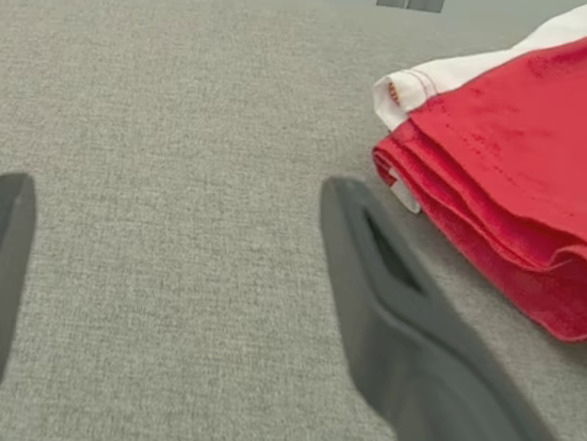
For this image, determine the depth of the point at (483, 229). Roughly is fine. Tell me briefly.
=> Close to 11 in.
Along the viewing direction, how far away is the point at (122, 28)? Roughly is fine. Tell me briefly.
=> I'd estimate 16 in.
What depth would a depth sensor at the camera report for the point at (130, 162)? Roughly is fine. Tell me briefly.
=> It's about 12 in away.
